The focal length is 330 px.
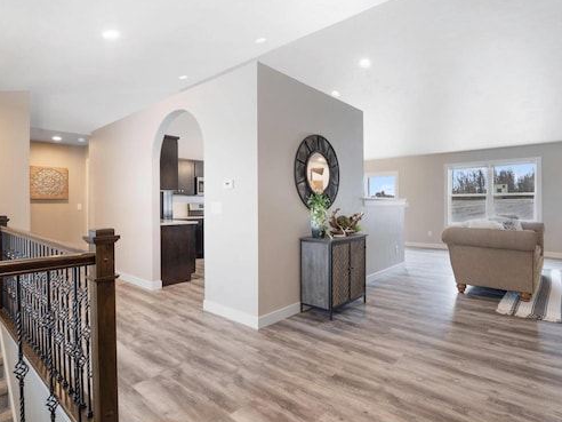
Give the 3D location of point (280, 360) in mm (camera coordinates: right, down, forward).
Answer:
(-10, 1148, 2554)

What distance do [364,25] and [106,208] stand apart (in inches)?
182

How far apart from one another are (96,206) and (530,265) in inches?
246

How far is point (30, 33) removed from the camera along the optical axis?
7.45 feet

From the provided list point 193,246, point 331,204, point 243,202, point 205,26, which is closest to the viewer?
point 205,26

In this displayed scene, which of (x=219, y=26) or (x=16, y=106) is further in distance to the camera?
(x=16, y=106)

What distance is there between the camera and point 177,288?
453 centimetres

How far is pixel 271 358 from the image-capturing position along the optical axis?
259cm

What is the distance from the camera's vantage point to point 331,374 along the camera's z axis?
7.76 feet

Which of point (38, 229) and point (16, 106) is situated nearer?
point (16, 106)

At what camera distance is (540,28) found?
374cm

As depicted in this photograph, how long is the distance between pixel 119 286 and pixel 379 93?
204 inches

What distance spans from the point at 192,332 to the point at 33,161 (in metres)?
5.36

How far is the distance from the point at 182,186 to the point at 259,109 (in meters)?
4.43

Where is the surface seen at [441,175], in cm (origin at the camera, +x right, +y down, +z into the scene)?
(406, -91, 843)

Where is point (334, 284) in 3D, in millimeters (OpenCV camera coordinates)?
(543, 754, 3436)

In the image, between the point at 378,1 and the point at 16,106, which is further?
the point at 16,106

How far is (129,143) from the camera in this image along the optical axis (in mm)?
4789

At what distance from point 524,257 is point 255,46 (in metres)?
3.83

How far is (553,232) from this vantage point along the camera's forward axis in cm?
712

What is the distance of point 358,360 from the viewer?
257cm

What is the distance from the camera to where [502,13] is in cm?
351

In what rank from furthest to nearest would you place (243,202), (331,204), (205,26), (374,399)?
(331,204) > (243,202) > (205,26) > (374,399)
